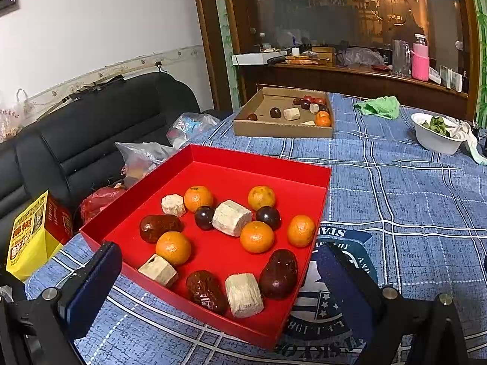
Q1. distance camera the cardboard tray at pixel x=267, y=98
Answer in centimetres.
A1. 68.6

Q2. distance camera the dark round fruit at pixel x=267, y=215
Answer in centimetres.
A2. 24.2

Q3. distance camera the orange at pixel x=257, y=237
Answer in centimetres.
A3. 21.6

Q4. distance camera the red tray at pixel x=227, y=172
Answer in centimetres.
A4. 36.3

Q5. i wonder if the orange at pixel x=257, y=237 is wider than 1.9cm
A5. yes

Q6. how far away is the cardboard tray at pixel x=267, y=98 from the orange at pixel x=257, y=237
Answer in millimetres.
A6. 570

